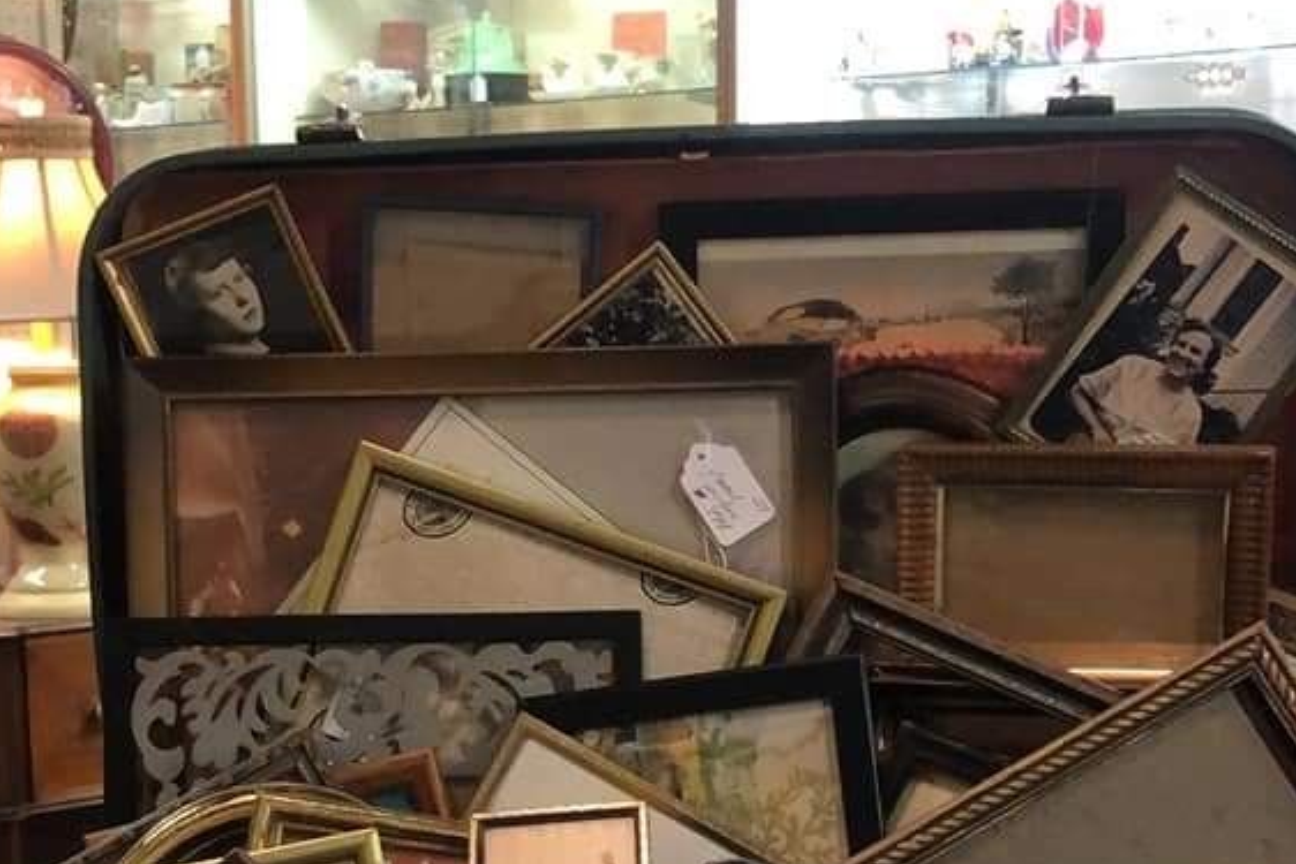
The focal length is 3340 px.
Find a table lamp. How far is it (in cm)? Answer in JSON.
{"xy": [40, 383], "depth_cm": 322.5}
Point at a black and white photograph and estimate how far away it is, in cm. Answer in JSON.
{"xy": [1191, 332], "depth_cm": 171.3}
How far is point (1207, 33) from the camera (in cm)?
331.2
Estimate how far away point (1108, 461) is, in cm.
169.5
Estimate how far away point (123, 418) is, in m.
1.803
